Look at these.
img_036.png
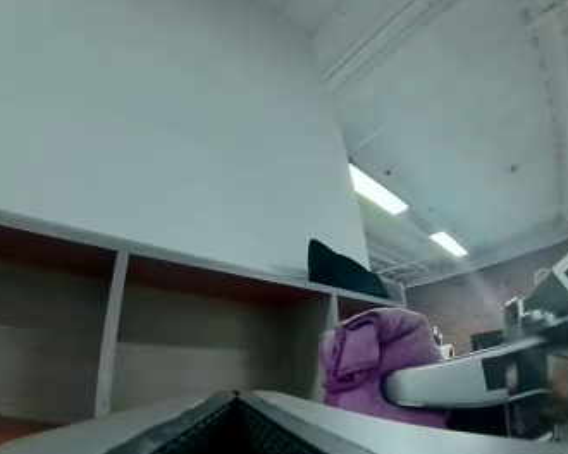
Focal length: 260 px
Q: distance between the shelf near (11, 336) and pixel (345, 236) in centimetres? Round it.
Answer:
76 cm
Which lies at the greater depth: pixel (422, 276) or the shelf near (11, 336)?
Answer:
pixel (422, 276)
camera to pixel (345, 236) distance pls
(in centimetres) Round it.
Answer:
74 cm
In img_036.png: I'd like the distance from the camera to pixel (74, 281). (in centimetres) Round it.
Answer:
28 cm
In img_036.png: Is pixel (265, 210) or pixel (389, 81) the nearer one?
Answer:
pixel (265, 210)
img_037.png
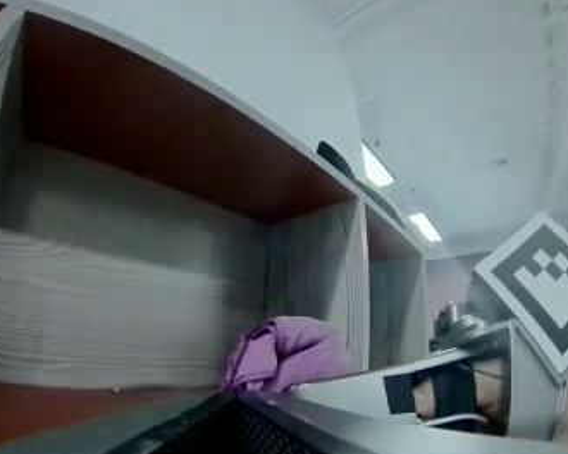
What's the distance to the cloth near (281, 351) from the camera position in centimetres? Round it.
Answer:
16 cm
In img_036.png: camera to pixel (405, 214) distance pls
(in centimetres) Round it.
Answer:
319 cm
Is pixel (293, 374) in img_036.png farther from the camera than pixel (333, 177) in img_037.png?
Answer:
yes
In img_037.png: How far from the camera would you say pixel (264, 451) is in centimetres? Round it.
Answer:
7 cm
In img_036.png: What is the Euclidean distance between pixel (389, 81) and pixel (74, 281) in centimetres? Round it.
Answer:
208 cm
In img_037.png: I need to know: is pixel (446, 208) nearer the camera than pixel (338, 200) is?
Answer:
no
